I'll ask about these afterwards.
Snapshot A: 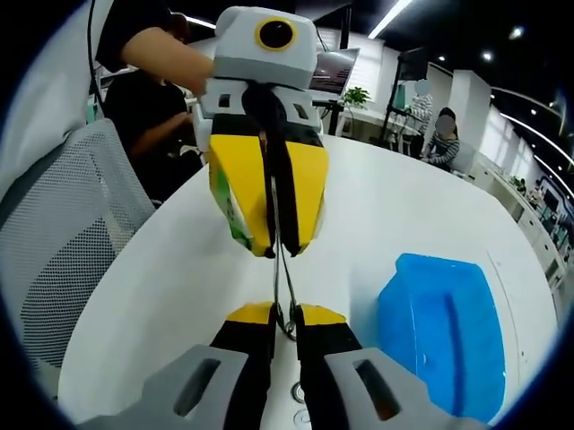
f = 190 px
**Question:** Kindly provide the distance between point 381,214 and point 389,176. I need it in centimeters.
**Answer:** around 16.9 cm

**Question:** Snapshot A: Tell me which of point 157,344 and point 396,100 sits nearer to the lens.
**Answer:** point 157,344

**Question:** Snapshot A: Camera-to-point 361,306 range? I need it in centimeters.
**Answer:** around 14.2 cm

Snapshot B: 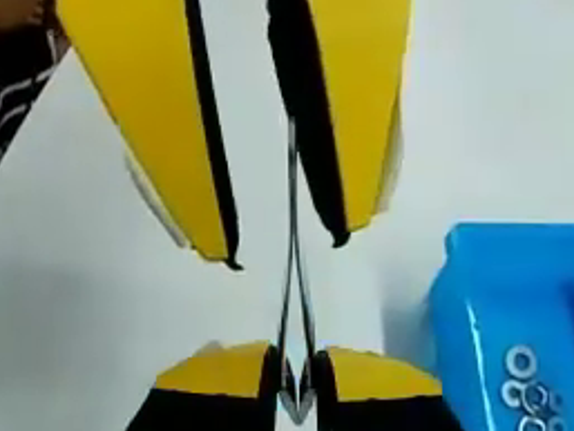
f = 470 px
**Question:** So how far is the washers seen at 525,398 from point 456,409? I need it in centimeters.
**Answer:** around 4.6 cm

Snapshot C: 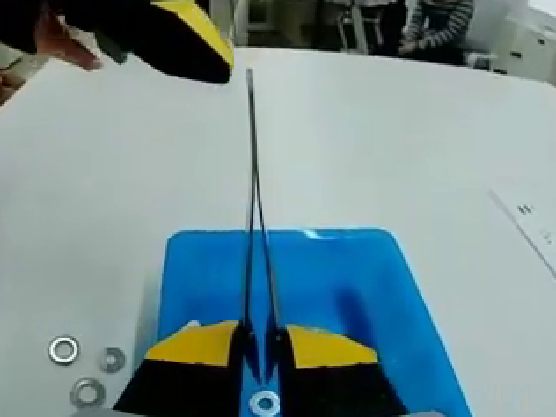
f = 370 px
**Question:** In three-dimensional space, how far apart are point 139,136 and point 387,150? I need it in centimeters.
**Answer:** around 25.8 cm

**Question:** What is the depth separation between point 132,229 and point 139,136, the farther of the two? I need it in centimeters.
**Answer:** around 9.9 cm

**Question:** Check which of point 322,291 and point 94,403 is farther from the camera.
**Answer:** point 322,291

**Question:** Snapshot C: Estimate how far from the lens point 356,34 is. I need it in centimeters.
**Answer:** around 195.9 cm

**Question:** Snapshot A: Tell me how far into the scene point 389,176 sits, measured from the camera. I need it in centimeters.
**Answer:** around 36.8 cm

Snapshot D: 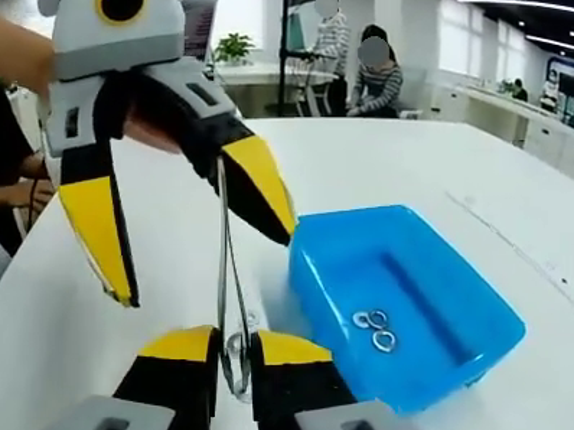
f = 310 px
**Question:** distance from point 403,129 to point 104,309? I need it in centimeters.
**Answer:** around 77.7 cm

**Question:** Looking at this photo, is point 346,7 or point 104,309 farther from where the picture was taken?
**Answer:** point 346,7

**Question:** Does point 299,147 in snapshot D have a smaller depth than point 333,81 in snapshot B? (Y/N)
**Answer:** N

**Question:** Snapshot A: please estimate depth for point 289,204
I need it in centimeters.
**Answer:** around 6.5 cm

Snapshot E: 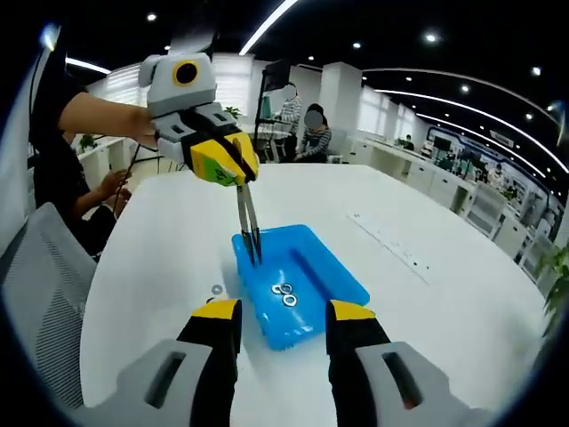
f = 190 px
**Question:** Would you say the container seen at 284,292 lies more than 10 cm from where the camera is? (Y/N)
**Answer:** Y

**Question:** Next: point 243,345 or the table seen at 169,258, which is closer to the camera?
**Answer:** point 243,345

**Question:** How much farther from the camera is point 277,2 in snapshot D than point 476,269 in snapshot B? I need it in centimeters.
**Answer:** 325.3 cm

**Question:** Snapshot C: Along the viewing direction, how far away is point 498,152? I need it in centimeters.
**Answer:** around 40.5 cm

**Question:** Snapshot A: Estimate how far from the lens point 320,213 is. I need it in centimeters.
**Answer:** around 6.6 cm

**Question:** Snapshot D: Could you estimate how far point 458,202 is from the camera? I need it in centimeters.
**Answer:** around 39.5 cm

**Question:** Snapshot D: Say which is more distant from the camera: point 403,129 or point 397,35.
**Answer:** point 397,35

